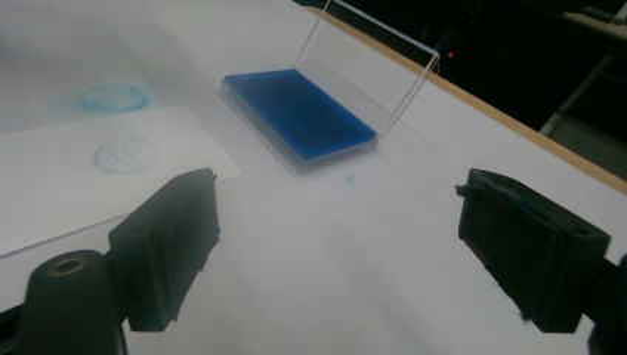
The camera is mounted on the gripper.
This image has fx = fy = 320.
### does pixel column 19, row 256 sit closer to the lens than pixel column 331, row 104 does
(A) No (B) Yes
(B) Yes

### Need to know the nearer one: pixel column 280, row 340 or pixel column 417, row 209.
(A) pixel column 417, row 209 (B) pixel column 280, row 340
(B) pixel column 280, row 340

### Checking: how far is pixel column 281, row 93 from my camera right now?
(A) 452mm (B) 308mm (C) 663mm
(B) 308mm

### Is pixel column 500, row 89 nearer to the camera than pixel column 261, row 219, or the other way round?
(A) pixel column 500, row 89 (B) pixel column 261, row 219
(B) pixel column 261, row 219

